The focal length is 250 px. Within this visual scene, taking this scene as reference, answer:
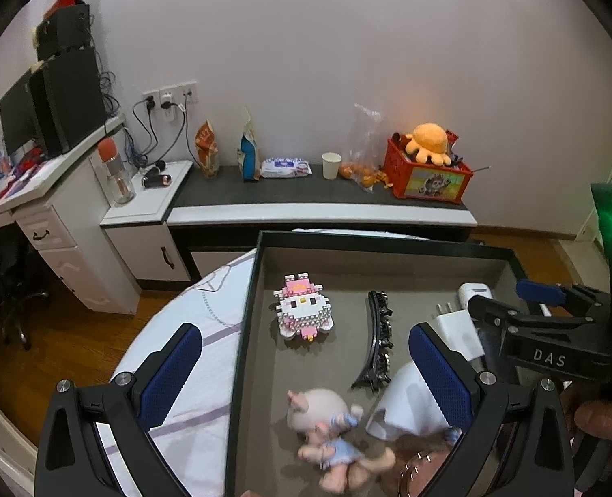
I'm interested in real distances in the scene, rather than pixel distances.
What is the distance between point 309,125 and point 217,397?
96.2 cm

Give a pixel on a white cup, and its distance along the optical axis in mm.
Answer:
(406, 403), 121 mm

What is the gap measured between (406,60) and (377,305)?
963 millimetres

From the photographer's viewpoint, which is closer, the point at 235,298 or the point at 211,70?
the point at 235,298

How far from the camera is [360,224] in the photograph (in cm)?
81.5

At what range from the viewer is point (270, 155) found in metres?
0.99

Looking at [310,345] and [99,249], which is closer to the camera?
[310,345]

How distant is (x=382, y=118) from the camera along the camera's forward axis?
838 mm

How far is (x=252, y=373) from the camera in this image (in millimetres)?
172

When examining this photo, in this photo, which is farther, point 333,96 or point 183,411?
point 333,96

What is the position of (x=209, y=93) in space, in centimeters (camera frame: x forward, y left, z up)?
(77.1, 36.8, 59.7)

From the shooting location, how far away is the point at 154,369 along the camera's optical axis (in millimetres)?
69

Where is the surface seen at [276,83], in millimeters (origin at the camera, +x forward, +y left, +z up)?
(776, 106, 610)

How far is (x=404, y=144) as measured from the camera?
2.843 feet

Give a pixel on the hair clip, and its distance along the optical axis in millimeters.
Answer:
(376, 343), 190 millimeters

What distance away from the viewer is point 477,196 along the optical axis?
119.2 centimetres

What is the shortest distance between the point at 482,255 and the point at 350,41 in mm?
867

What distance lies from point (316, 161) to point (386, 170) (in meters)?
0.30

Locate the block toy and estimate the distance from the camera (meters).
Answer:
[304, 308], 0.192 meters

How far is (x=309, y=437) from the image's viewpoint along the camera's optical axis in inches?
4.64

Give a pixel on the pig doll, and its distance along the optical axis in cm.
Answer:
(325, 428), 11.9 cm
